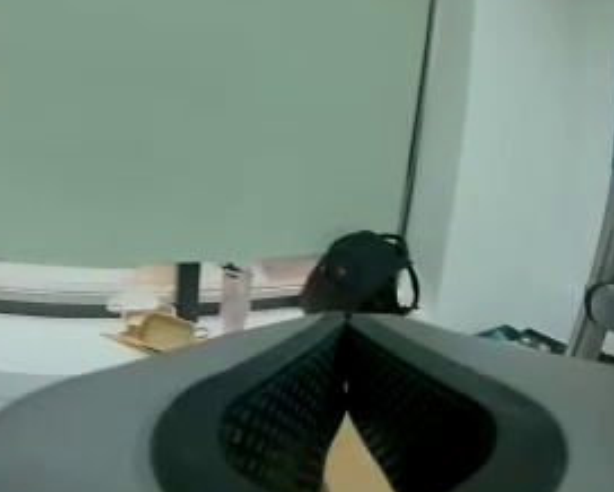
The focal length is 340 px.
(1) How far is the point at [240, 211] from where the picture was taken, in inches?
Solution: 44.7 in
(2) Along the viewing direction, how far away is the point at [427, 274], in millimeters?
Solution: 1428 mm
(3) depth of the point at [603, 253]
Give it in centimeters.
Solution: 15.4 cm
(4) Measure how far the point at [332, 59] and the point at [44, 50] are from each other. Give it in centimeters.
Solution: 92.4 cm
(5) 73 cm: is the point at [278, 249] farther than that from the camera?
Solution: yep
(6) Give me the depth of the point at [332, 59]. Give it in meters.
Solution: 1.087 m
